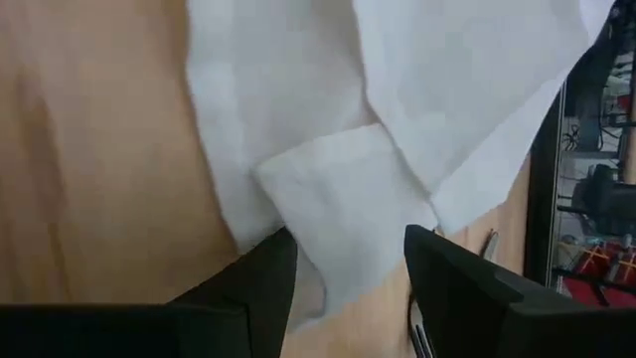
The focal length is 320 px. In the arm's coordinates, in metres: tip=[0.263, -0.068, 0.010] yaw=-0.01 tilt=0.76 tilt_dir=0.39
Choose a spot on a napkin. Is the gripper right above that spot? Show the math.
Napkin: at (347, 208)
Spot straight below the gripper: (313, 225)
Offset right in the image: about 0.017 m
Offset up in the image: about 0.005 m
Image right, in the arm's axes = (cos(yaw), sin(yaw)) = (cos(-0.01), sin(-0.01)) = (1.000, -0.010)
Image up, in the arm's axes = (-sin(yaw), cos(yaw)) = (0.010, 1.000)
Move = offset right * image right + offset up * image up = 0.017 * (1.000, -0.010) + 0.005 * (0.010, 1.000) = (0.017, 0.005) m
Target = tip + move = (0.263, -0.068) + (0.017, 0.005) = (0.280, -0.063) m
Distance to move = sqrt(0.017^2 + 0.005^2) = 0.018 m
Lined up (within 0.02 m)? 0.018 < 0.02, so yes
